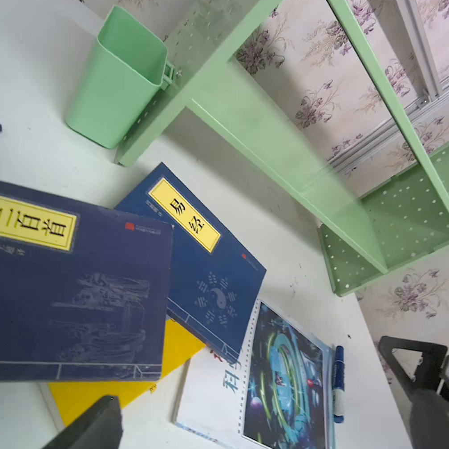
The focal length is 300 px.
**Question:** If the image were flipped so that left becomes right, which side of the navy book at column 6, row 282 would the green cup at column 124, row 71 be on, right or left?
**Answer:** left

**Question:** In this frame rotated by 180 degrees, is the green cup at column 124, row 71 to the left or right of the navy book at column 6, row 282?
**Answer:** left

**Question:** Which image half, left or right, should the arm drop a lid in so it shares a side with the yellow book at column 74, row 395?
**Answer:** left

